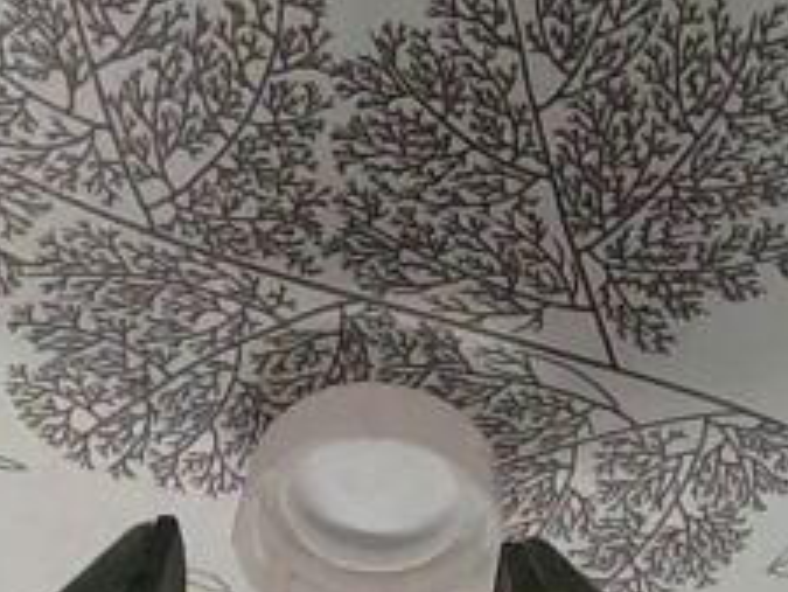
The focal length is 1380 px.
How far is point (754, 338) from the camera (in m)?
0.15
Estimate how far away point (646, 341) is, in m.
0.15
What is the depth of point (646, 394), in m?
0.15
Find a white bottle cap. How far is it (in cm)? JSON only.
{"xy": [365, 530], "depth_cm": 15.3}
